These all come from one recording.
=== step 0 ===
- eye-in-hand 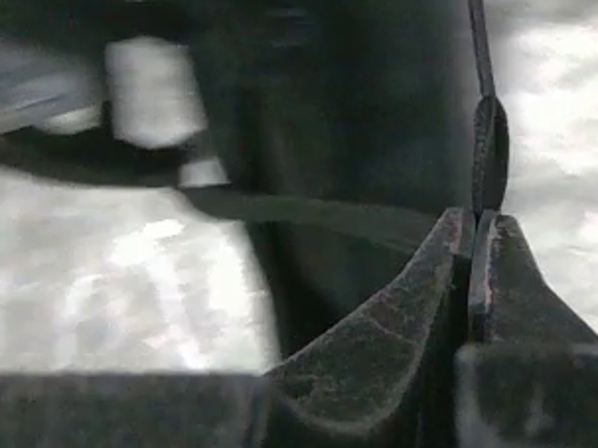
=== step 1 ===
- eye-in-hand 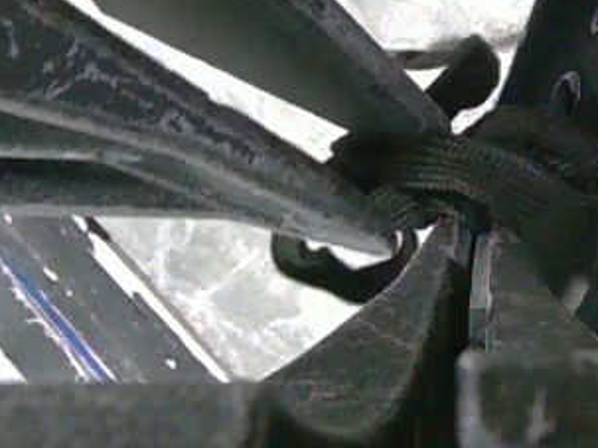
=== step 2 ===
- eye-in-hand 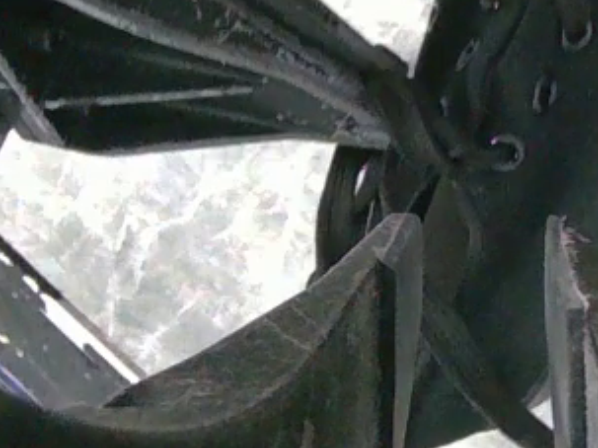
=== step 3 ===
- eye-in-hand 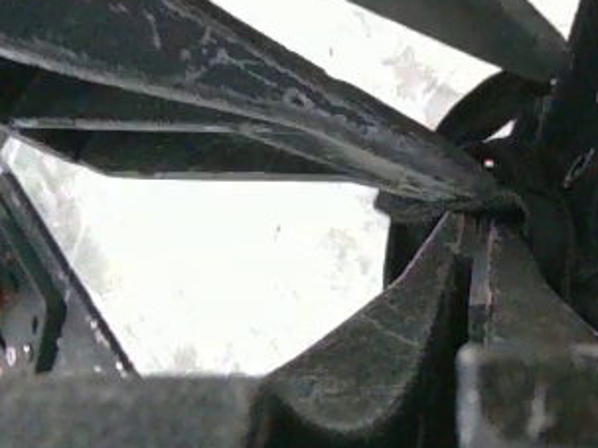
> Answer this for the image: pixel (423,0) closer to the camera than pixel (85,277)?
Yes.
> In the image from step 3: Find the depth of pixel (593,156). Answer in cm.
Approx. 13.9 centimeters.
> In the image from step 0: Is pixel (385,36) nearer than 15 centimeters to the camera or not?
No.
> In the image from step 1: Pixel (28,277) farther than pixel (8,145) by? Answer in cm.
Approx. 32.7 centimeters.
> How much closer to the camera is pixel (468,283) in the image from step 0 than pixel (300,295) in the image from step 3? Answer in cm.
20.2 centimeters.
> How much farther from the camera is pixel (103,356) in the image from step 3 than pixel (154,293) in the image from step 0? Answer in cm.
12.6 centimeters.
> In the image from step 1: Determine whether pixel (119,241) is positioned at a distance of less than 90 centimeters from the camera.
Yes.
